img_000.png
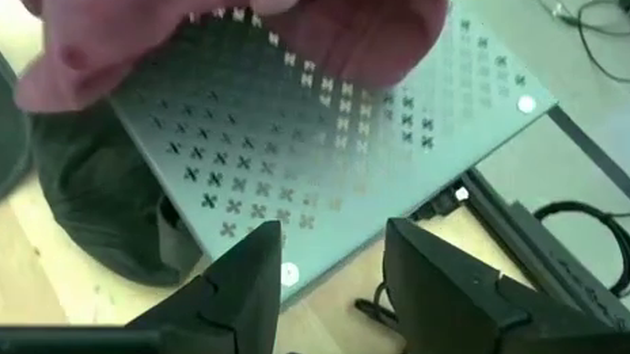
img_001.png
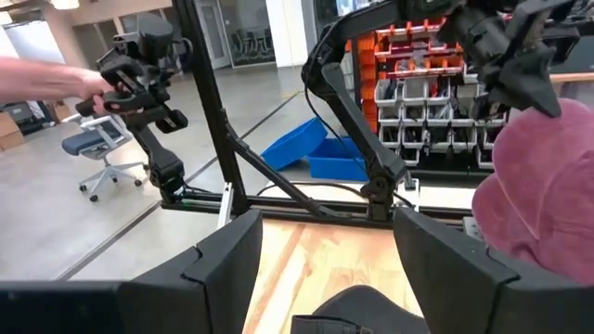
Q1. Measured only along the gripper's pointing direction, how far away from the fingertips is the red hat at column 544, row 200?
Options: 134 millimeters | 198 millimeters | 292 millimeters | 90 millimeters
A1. 198 millimeters

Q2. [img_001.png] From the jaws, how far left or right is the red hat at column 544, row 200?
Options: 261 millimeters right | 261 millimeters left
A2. 261 millimeters right

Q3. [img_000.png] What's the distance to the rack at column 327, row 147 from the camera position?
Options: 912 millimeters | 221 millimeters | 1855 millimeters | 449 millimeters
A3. 221 millimeters

